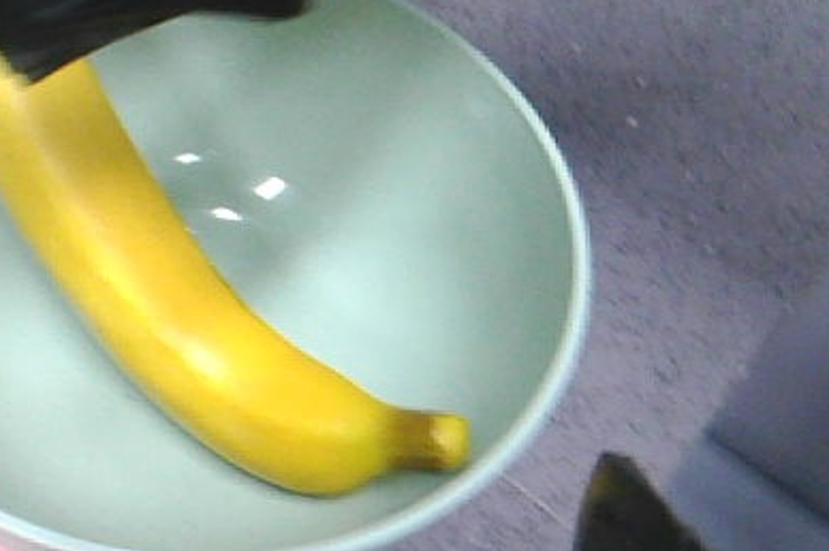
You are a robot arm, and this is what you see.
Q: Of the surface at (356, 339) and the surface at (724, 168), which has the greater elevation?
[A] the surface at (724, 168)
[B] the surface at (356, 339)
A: [B]
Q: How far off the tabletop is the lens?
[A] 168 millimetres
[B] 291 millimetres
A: [B]
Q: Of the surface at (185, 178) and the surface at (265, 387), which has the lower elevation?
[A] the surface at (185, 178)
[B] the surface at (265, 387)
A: [A]
